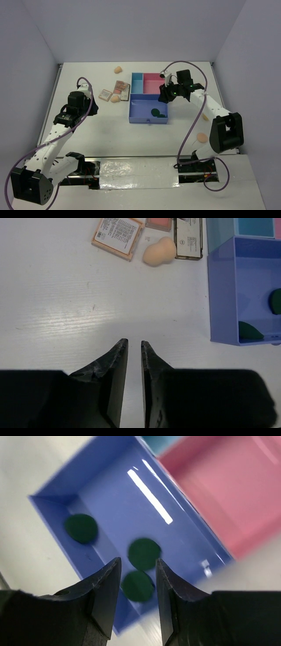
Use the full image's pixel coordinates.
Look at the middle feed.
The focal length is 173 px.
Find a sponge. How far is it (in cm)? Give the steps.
Location: (159, 251)
Edges: (144, 262), (174, 244)
Apparent size = sqrt((174 - 144)^2 + (262 - 244)^2) = 35 px
Physical size ≈ 5.6 cm
Distance = focal length * physical size / apparent size = 173 * 5.6 / 35 = 27.7 cm
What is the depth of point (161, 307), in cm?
30.6
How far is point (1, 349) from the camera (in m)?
0.255
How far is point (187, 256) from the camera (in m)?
0.307
